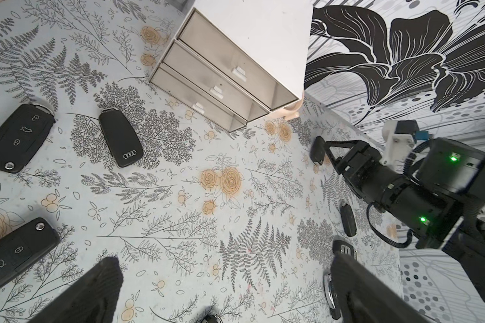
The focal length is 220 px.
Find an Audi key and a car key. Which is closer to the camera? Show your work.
Audi key: at (120, 135), depth ≈ 26.1 cm
Car key: at (9, 257), depth ≈ 19.1 cm
Comparison: 19.1 < 26.1
Answer: car key
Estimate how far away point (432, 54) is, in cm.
42.9
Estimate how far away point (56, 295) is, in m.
0.22
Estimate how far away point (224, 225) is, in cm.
33.8
